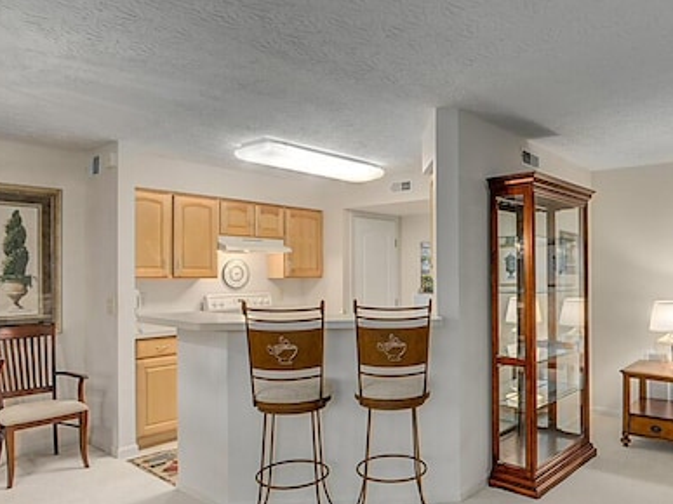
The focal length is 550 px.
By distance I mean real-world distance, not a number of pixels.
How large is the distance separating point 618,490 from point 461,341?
141 centimetres

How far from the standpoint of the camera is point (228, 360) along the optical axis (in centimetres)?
328

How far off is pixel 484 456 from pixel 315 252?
10.4 ft

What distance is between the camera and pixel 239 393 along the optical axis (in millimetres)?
3286

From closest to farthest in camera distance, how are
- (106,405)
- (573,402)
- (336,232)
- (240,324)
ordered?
1. (240,324)
2. (573,402)
3. (106,405)
4. (336,232)

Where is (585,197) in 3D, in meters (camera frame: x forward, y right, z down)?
(3.74, 1.80, -0.40)

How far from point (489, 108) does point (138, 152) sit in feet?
9.09

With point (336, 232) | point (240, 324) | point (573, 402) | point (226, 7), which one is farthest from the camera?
point (336, 232)

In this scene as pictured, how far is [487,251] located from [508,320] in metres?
0.48

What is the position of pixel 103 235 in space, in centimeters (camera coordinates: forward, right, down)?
(465, -179, -12)

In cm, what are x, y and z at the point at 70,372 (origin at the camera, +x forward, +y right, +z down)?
(468, -206, 97)

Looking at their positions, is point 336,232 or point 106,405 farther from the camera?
point 336,232

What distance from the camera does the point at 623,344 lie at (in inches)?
187

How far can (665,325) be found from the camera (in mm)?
4036

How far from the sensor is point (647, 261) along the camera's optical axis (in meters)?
4.62

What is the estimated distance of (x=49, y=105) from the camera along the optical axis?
11.7ft

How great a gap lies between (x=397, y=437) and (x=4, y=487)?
2.58 m

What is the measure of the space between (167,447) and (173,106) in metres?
2.70

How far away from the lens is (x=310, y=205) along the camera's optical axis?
606 cm

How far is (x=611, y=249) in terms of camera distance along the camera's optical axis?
486cm

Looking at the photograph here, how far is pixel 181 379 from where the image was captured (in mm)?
3720

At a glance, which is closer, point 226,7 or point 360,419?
point 226,7

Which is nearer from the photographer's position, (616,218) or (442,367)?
(442,367)
